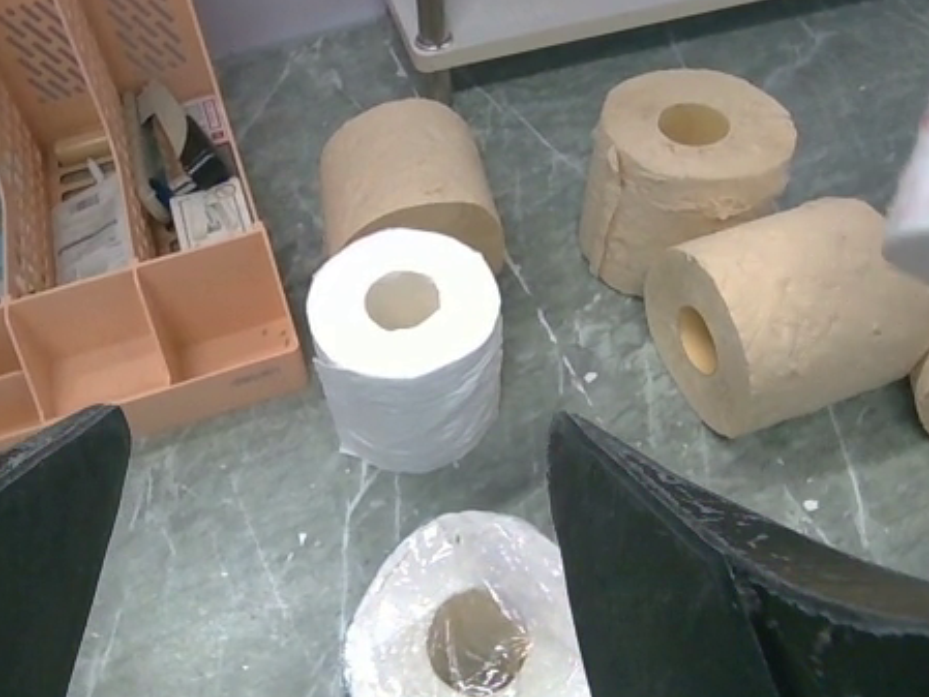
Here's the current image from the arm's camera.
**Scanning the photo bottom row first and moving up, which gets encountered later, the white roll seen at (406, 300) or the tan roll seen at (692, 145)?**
The tan roll

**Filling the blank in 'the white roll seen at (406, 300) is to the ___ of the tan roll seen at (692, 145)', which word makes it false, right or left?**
Right

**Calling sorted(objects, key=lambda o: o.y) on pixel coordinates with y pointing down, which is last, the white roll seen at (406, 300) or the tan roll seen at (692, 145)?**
The white roll

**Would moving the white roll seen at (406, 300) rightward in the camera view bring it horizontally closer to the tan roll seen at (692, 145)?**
Yes

